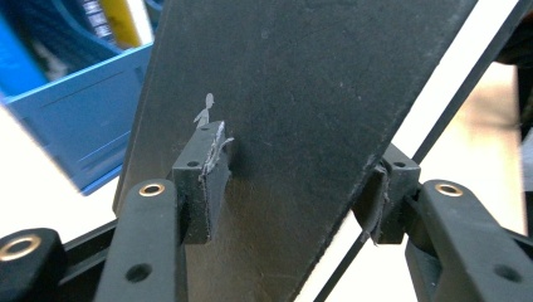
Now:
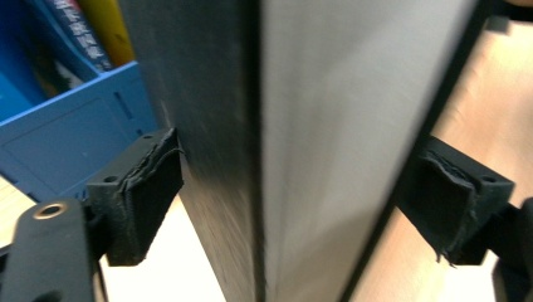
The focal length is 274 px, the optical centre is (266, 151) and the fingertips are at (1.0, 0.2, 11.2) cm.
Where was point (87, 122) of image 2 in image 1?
[111, 93]
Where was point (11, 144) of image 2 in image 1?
[46, 108]
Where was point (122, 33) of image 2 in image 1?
[117, 15]
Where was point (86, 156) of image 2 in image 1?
[106, 125]
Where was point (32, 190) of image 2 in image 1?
[59, 153]
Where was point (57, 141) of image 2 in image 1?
[84, 109]
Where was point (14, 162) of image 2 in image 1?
[47, 126]
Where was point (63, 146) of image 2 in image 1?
[89, 114]
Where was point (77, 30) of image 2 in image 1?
[89, 10]
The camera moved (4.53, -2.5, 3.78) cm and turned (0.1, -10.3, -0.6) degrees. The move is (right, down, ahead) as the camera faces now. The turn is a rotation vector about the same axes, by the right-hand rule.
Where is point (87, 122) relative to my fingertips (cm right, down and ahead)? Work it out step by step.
Match in image 1: (111, 93)
Lens distortion: small
Corrected for the turn = (111, 93) rotated by (-0.1, 10.3, 0.6) degrees = (171, 97)
Shift in x = 171 − 87 = 84 px
Pixels from centre = 171 − 266 = -95 px
Depth = (focal length × move right − pixels from centre × move ahead) / shift = (274 × 4.53 − (-95) × 3.78) / 84 = (1241.22 − (-359.1)) / 84 = 1600.32 / 84 = 19.1 cm
Right of the camera ≈ -12.7 cm
Down from the camera ≈ -2.0 cm
Offset = (right, down, depth) − fingertips = (-12.7, -2.0, 19.1) − (1.0, 0.2, 11.2) = (-13.7, -2.2, 7.9) cm
Between the fingers? no
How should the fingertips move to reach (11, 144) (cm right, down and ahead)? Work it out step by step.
Match in image 1: (46, 108)
Lens distortion: small
Corrected for the turn = (46, 108) rotated by (-0.1, 10.3, 0.6) degrees = (118, 112)
Shift in x = 118 − 11 = 107 px
Pixels from centre = 118 − 266 = -148 px
Depth = (focal length × move right − pixels from centre × move ahead) / shift = (274 × 4.53 − (-148) × 3.78) / 107 = (1241.22 − (-559.44)) / 107 = 1800.66 / 107 = 16.8 cm
Right of the camera ≈ -15.8 cm
Down from the camera ≈ -0.5 cm
Offset = (right, down, depth) − fingertips = (-15.8, -0.5, 16.8) − (1.0, 0.2, 11.2) = (-16.8, -0.7, 5.6) cm
Between the fingers? no
